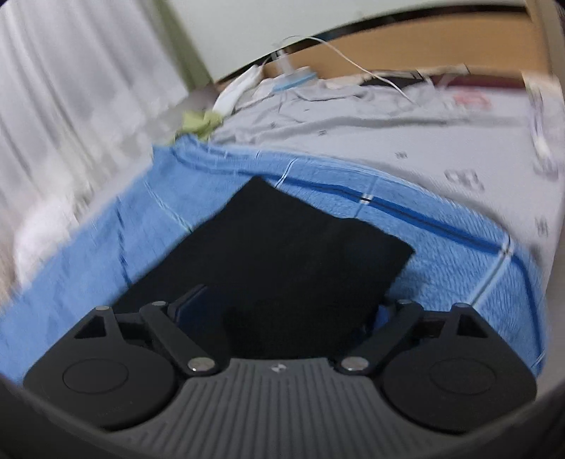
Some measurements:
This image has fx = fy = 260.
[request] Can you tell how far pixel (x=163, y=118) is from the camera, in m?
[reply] Roughly 1.423 m from the viewpoint.
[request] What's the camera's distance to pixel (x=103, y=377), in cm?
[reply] Looks like 4.3 cm.
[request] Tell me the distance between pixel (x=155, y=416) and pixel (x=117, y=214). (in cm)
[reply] Approximately 57.1 cm.
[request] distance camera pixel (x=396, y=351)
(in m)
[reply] I'd say 0.063 m.
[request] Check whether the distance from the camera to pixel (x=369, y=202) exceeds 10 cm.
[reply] Yes
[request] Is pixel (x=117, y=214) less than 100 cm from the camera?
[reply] Yes
